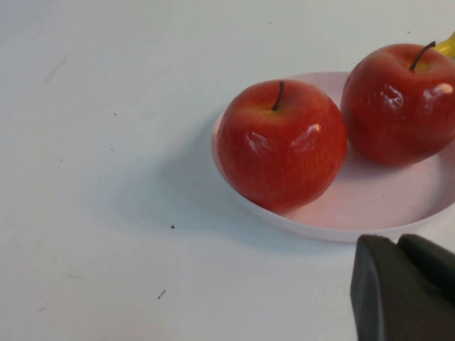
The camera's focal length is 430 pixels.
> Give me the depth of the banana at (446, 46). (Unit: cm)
around 40.9 cm
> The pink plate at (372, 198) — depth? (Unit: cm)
around 29.1 cm
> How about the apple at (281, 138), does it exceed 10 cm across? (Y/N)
N
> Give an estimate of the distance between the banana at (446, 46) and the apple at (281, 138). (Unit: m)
around 0.267 m
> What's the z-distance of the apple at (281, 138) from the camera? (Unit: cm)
around 23.7 cm
